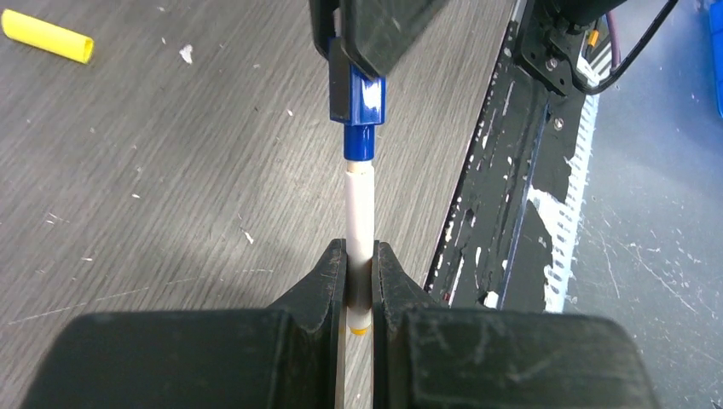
Quick one: depth of pixel <62, 304>? Answer in a sentence.
=> From where the picture was taken, pixel <62, 304> is about 0.157 m away.
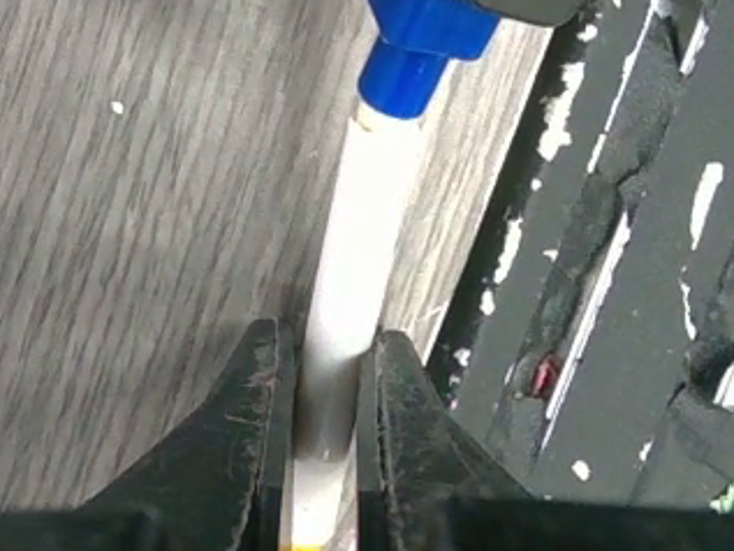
Quick one: depth of pixel <684, 332>? Answer in a sentence.
=> From where the picture was taken, pixel <684, 332> is about 0.170 m away.
